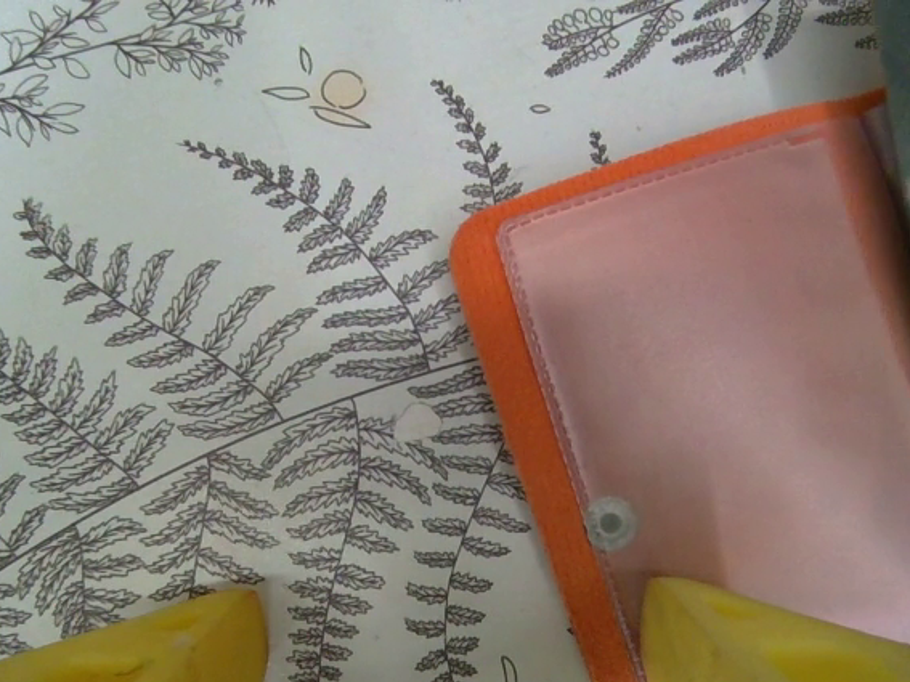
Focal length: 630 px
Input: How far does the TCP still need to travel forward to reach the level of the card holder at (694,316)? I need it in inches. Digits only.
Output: 0.9
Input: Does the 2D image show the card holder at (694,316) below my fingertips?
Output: no
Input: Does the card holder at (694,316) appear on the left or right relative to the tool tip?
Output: right
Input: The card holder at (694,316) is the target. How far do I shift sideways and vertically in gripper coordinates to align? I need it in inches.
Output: 1.5 to the right; 1.5 up
